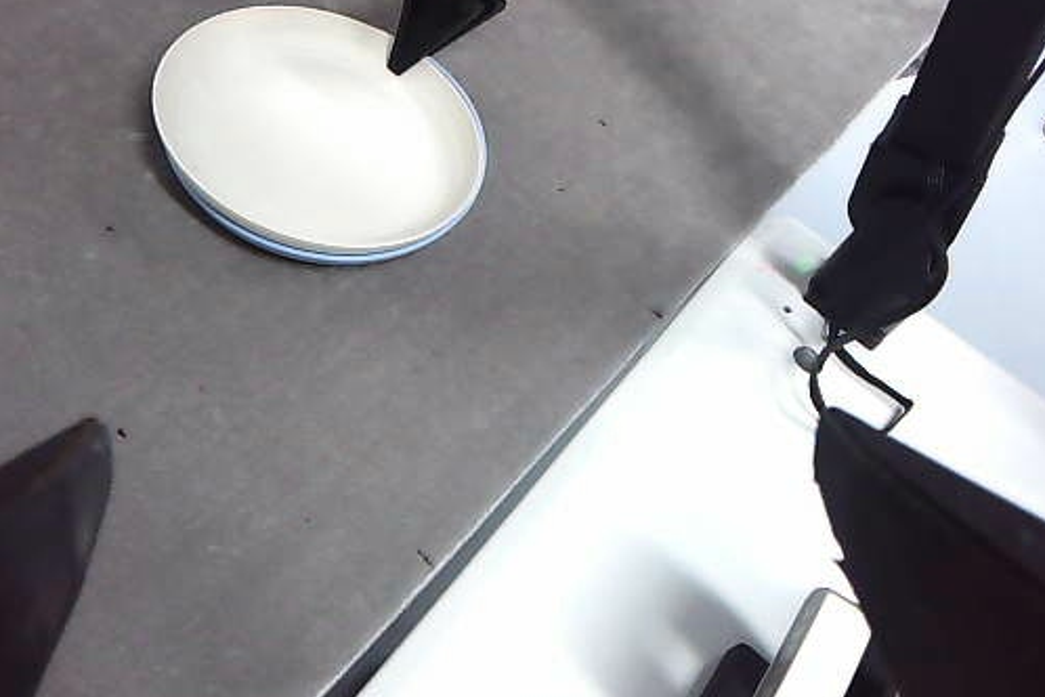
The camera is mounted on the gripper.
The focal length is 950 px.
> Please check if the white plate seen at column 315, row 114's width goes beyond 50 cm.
No.
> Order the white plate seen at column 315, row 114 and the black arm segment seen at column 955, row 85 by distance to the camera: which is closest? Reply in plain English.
Comparing how far the white plate seen at column 315, row 114 and the black arm segment seen at column 955, row 85 are from the camera, the nearer is the black arm segment.
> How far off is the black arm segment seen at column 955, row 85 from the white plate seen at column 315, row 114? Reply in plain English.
In the real scene, the white plate seen at column 315, row 114 and the black arm segment seen at column 955, row 85 are separated by 37.2 cm, point to point.
